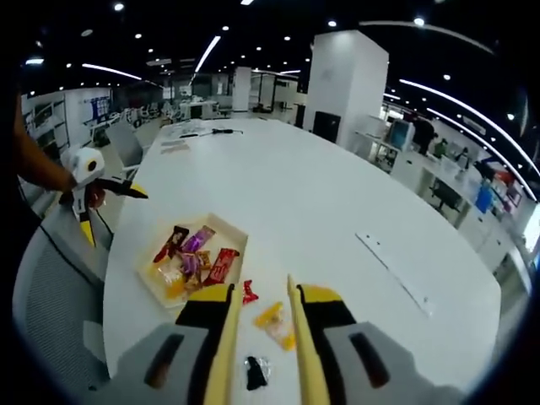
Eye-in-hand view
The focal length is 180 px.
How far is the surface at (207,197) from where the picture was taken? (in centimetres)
The surface at (207,197) lies at roughly 47.5 centimetres from the camera.
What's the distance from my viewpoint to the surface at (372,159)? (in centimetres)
The distance from the camera to the surface at (372,159) is 277.7 centimetres.
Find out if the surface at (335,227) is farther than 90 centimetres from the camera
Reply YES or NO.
NO
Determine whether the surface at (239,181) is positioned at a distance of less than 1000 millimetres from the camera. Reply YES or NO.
YES
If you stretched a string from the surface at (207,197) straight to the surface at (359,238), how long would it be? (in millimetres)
Taking depth into account, the surface at (207,197) and the surface at (359,238) are 417 millimetres apart.
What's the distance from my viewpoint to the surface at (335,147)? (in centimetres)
Relative to the camera, the surface at (335,147) sits at a depth of 107.6 centimetres.
